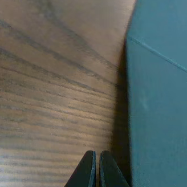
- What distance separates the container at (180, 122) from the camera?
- It's 172 mm away.
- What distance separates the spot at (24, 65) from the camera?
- It's 123 mm away.
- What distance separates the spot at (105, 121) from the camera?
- It's 164 mm away.
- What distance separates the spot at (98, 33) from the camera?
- It's 148 mm away.
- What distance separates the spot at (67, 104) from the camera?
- It's 143 mm away.
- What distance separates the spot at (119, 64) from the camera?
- It's 163 mm away.
